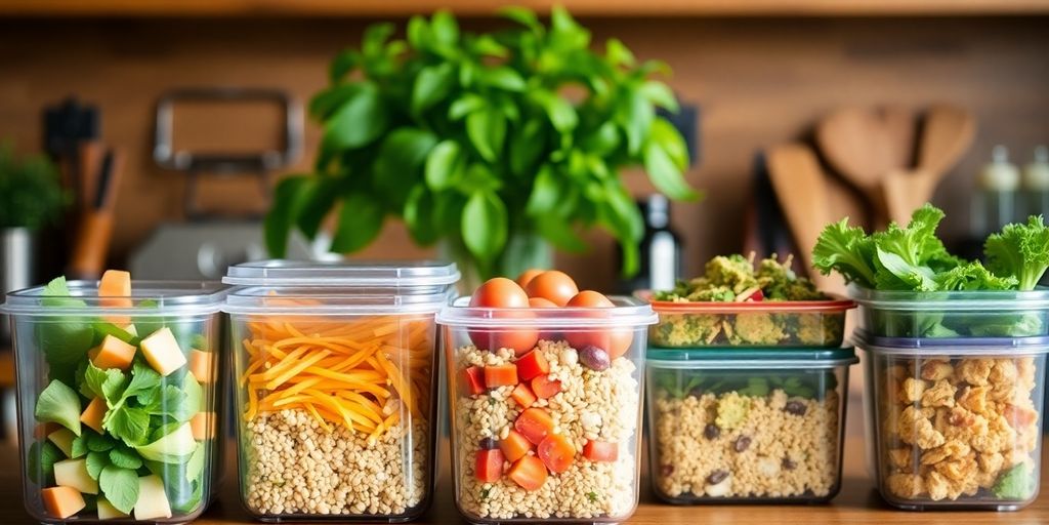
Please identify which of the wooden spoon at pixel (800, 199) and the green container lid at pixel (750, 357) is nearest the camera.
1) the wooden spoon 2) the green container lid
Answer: 2) the green container lid
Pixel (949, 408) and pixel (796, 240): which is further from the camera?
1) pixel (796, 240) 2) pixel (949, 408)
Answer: 1) pixel (796, 240)
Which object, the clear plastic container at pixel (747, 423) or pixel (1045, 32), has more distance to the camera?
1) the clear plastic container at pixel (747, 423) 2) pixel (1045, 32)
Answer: 2) pixel (1045, 32)
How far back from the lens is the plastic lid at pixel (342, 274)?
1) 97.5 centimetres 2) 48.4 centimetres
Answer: 1) 97.5 centimetres
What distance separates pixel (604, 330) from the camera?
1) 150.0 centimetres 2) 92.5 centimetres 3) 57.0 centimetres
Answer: 2) 92.5 centimetres
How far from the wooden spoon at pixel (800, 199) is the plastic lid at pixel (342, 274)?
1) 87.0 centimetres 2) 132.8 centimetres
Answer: 1) 87.0 centimetres
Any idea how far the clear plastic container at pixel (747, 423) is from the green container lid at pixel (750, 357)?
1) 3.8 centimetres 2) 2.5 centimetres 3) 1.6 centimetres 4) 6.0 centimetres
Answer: 1) 3.8 centimetres
